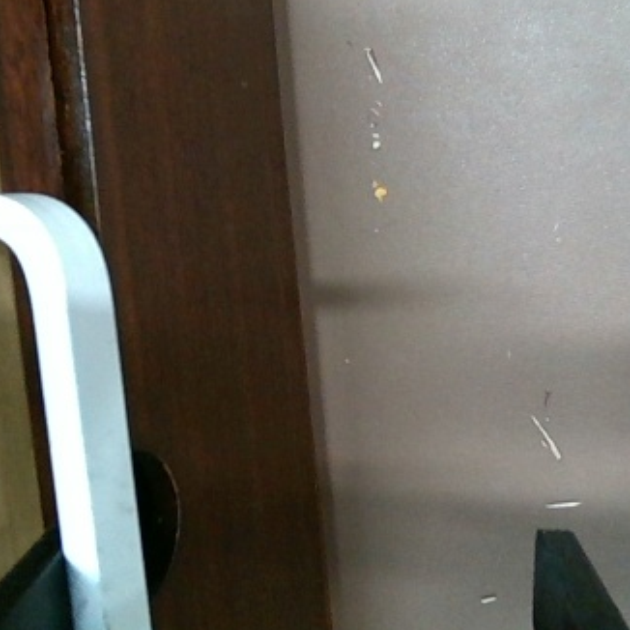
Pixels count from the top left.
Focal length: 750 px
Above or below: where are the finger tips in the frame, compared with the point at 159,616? above
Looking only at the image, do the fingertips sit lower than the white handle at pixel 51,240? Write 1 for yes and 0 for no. 1
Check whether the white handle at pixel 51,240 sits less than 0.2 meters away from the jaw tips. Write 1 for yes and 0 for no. 1
